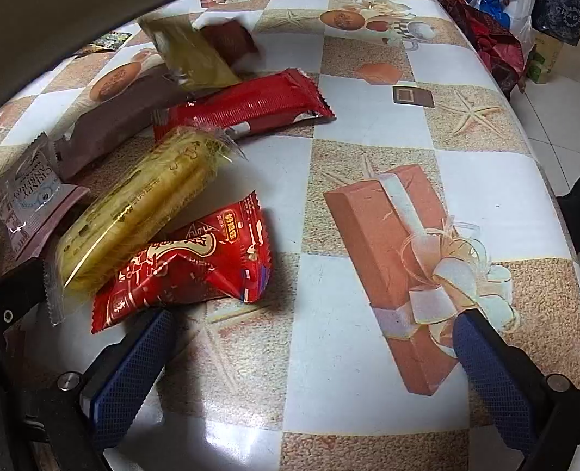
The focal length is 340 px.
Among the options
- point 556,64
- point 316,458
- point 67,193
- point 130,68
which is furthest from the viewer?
point 556,64

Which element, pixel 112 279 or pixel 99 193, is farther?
pixel 99 193

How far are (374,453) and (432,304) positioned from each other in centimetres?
5.2

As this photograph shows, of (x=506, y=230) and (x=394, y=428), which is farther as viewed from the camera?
(x=506, y=230)

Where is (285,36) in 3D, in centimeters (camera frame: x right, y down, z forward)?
(-0.5, -14.2, 21.2)

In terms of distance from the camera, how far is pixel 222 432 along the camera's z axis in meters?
0.086

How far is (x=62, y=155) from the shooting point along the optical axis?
5.64 inches

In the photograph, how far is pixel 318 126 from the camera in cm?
15.4

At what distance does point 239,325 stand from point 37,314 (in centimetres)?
8.7

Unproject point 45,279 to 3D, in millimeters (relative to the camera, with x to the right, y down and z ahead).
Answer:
(-95, 18, 104)

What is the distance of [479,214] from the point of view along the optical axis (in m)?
0.120

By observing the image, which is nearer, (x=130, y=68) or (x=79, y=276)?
(x=79, y=276)

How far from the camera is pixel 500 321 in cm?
9.6

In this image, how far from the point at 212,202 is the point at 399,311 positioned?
0.082 meters

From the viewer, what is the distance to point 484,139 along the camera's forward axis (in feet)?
0.472

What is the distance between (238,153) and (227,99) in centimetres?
3.0

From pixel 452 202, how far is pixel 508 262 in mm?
34

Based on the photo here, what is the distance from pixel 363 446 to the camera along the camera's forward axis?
0.269 feet

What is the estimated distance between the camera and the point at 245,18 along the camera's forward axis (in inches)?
9.31

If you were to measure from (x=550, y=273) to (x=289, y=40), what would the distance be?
213 millimetres

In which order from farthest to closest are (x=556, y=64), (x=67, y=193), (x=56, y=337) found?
(x=556, y=64)
(x=67, y=193)
(x=56, y=337)

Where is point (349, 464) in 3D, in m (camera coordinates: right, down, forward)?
(0.016, 0.066, 0.079)

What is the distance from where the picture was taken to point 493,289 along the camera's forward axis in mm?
103
